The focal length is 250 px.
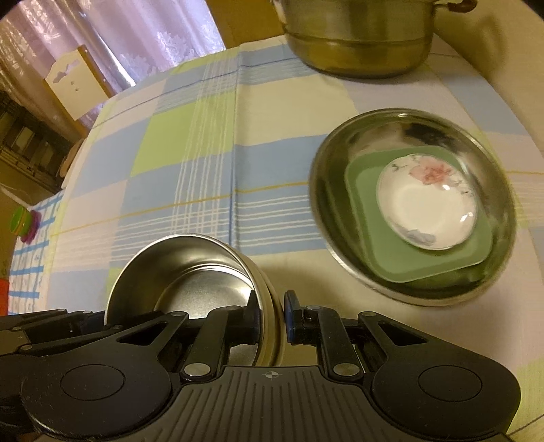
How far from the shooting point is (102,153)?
1.350 ft

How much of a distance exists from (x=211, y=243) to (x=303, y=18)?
1.084 feet

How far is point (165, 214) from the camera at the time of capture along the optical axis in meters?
0.303

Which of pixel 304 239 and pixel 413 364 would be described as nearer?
pixel 413 364

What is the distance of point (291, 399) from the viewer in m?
0.047

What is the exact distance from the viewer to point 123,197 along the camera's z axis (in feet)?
1.111

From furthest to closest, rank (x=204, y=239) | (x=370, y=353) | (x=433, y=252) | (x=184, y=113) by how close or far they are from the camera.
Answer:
(x=184, y=113) → (x=433, y=252) → (x=204, y=239) → (x=370, y=353)

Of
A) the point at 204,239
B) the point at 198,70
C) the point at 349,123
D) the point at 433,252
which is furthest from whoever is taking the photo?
the point at 198,70

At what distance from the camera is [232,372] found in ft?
0.183

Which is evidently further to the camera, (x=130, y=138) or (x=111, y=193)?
(x=130, y=138)

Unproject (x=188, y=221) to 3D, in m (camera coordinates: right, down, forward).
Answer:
(-0.098, -0.015, 0.290)

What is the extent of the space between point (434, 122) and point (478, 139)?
96mm

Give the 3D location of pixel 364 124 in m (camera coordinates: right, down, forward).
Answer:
(0.101, -0.118, 0.243)

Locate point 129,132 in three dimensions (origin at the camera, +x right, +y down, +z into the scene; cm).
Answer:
(-27.7, -20.0, 41.4)

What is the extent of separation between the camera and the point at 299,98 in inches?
13.12

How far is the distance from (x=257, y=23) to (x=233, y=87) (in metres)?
0.218

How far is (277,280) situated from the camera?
235mm

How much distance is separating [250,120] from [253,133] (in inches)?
1.20

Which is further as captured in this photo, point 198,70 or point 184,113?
point 198,70

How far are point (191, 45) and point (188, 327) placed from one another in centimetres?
161.7

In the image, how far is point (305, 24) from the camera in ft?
0.857

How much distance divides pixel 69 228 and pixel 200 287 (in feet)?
1.195

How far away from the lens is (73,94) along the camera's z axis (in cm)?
93.2
